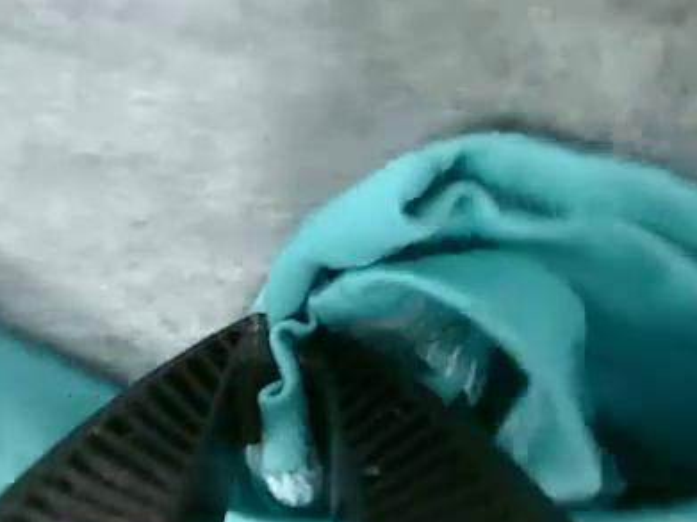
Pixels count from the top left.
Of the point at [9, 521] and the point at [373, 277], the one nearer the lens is the point at [9, 521].
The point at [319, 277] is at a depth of 122 millimetres.
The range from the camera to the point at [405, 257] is 118 millimetres.
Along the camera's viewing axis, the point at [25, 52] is 109 millimetres out.
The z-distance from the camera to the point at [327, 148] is 118 millimetres.
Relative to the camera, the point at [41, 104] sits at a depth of 115 millimetres.
